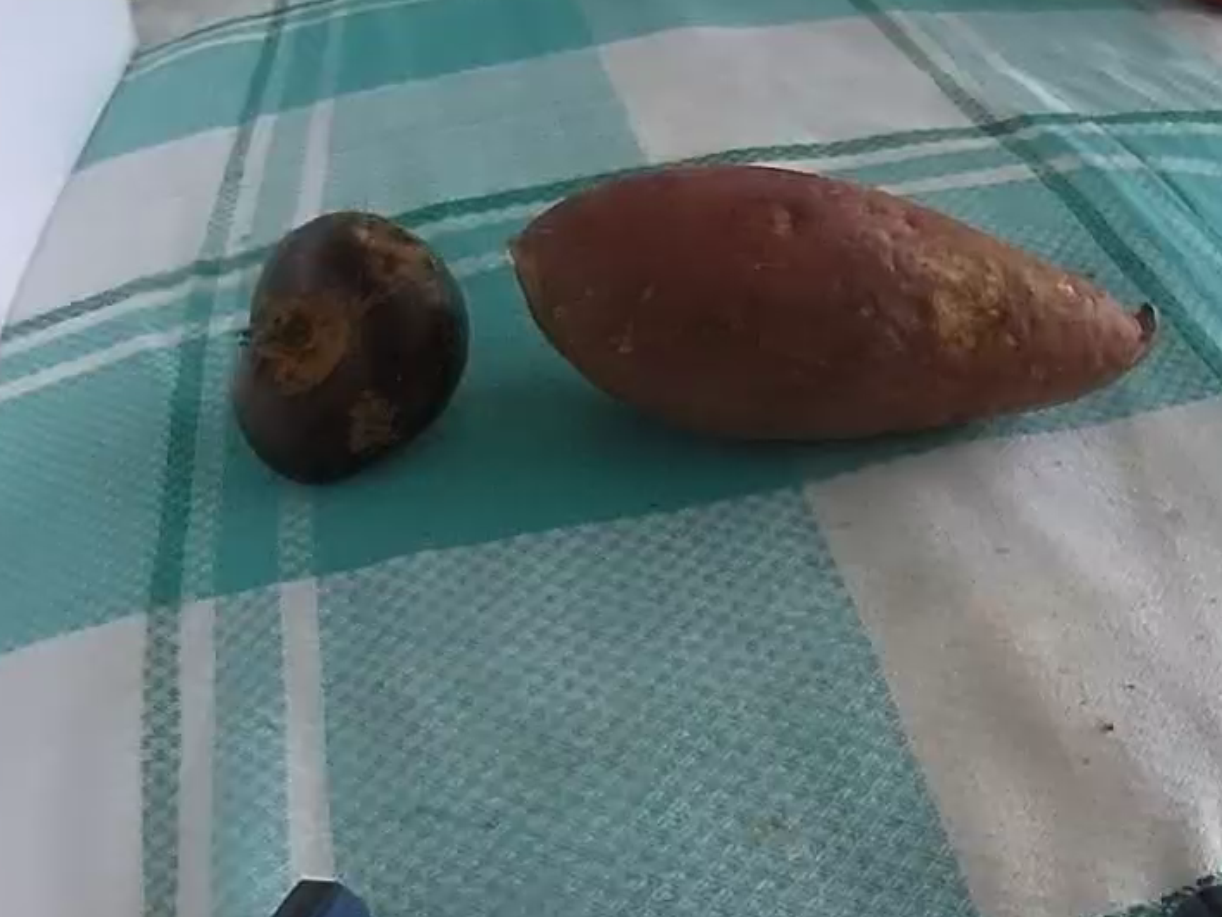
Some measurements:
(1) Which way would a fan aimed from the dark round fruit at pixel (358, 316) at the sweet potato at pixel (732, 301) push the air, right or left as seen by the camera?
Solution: right
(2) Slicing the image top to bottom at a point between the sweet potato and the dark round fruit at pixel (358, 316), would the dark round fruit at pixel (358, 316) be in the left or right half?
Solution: left
